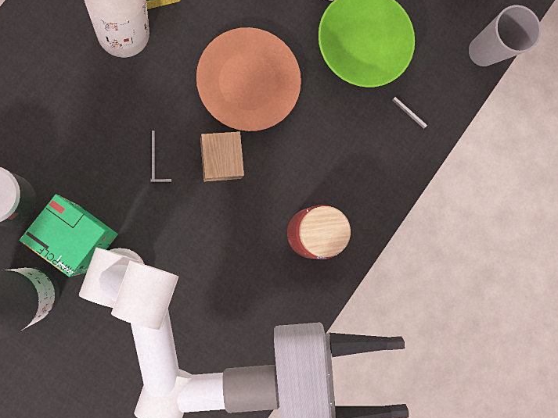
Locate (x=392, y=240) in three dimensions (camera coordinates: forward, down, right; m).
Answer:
(1.904, 0.088, 0.321)

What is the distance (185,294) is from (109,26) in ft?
1.259

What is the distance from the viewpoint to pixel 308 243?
2.965 feet

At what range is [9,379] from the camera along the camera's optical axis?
0.925 metres

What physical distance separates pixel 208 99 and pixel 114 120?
13.9 cm

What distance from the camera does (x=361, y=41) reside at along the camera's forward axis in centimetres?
103.2

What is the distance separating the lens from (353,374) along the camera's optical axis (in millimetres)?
1862

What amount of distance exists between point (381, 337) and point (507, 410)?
1.340m

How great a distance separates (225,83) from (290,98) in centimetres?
10.0

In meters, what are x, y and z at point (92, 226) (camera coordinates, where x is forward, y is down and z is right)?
(0.772, 0.020, -0.215)

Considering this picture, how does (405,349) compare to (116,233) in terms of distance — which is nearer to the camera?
(116,233)

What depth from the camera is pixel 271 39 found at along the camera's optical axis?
3.265ft

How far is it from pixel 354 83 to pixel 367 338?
398 millimetres

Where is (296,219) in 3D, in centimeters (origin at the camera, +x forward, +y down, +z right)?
(94.9, 1.4, 2.4)

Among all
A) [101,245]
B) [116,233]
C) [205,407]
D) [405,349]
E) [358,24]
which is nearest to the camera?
[205,407]

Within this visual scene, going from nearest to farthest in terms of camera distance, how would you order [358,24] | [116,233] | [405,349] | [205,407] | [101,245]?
[205,407] → [101,245] → [116,233] → [358,24] → [405,349]

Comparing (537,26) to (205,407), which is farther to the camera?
(537,26)

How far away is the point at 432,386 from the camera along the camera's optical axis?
6.221 ft

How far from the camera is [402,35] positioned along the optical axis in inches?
40.23

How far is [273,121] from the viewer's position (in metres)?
0.987

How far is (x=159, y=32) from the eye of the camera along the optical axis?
987 mm

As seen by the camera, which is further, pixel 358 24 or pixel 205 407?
pixel 358 24

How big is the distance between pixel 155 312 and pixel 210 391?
13.0 cm
